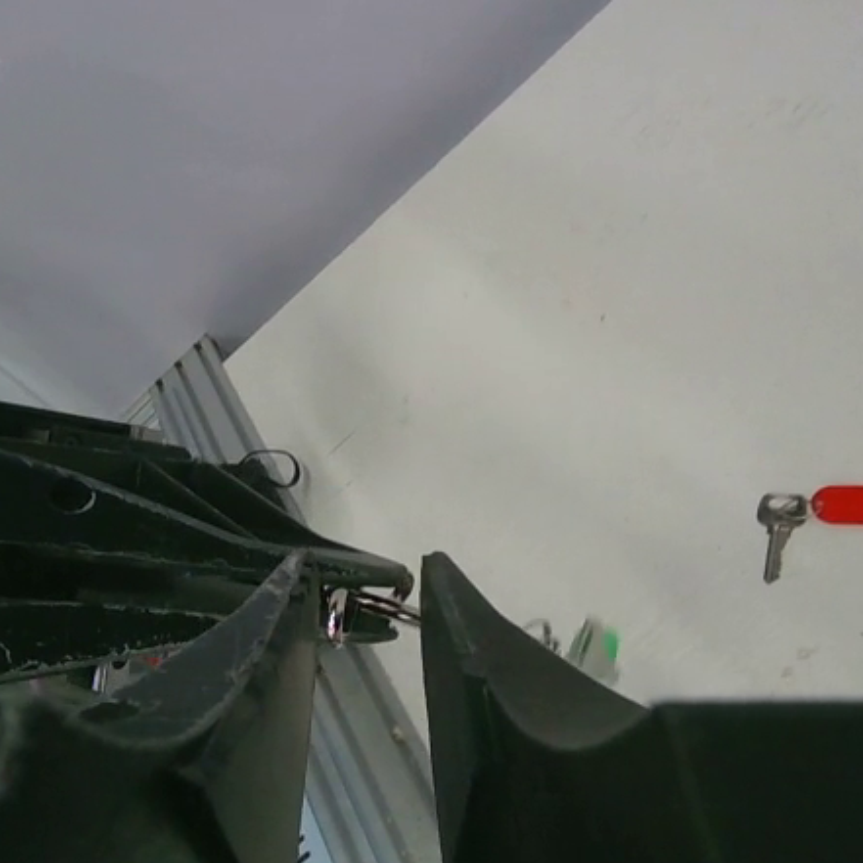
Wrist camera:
Is the fingertip distance to the red key at (836, 503) shorter than 0.7 m? Reply YES or NO. YES
